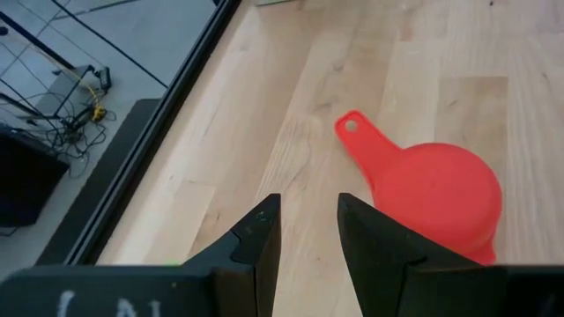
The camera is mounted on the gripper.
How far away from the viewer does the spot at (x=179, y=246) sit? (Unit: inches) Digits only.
10.5
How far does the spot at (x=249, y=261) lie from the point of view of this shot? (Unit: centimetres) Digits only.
6.0
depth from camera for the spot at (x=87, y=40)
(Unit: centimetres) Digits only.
304.8
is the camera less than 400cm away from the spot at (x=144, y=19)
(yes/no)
Yes.
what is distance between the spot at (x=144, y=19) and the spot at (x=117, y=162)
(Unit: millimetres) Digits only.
1727
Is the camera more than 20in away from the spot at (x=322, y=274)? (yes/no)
No.
